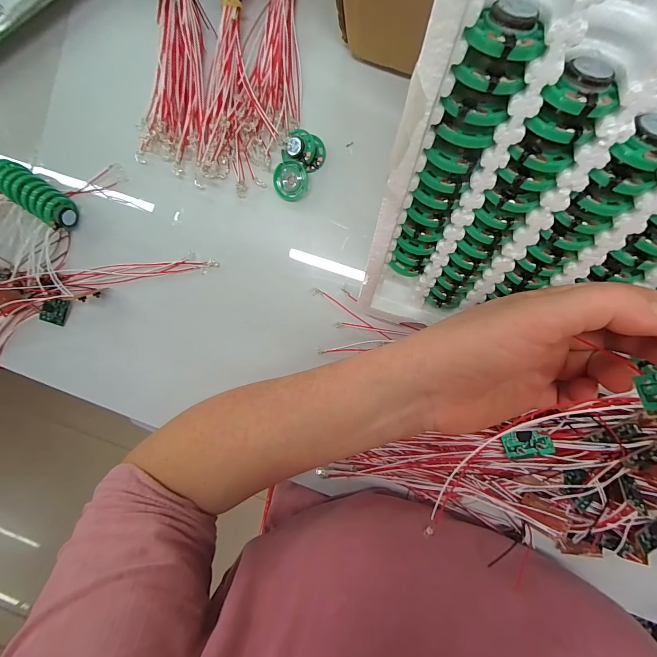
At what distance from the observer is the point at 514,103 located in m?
0.122

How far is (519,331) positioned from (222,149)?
0.821ft

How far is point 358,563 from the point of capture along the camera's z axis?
17.4 centimetres

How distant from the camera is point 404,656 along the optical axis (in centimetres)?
14.3

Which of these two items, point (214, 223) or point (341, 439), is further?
point (214, 223)

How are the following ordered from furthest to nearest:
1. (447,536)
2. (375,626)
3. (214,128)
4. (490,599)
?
(214,128) > (447,536) > (490,599) > (375,626)

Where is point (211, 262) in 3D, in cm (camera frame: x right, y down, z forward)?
(-9.9, -5.6, 27.6)

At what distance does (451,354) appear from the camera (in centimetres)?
15.6

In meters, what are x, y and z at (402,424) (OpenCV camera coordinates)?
(0.041, 0.053, 0.180)

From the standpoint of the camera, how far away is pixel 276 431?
0.646ft

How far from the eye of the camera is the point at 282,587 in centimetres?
17.5

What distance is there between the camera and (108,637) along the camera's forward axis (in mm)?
141

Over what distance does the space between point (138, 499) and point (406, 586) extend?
16.1 cm

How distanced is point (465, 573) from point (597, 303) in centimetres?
16.2

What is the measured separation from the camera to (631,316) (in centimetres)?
13.3

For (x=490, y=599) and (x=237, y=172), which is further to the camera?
(x=237, y=172)

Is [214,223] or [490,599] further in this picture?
[214,223]

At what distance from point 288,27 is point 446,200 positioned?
0.203m

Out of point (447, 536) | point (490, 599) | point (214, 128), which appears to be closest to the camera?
point (490, 599)

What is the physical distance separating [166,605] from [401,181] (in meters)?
0.230

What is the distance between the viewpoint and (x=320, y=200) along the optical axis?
27.2 centimetres

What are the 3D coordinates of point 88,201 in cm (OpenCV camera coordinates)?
(-21.1, -11.2, 28.7)

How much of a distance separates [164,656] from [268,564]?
0.066 meters
